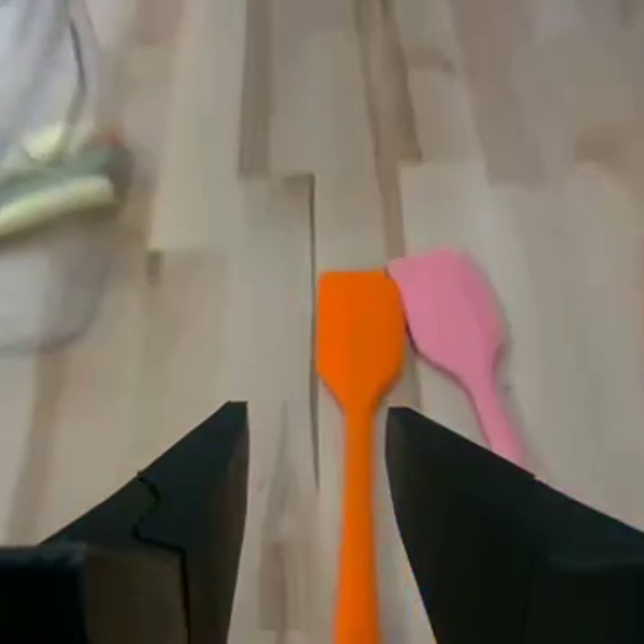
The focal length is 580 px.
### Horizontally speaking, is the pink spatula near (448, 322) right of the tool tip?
Yes.

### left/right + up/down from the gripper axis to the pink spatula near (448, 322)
Right: 7.0 centimeters, down: 2.9 centimeters.

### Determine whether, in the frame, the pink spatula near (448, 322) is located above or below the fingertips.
Above.

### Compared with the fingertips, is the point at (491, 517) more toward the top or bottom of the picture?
Bottom.

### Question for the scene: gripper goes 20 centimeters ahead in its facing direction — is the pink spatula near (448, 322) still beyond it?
No.

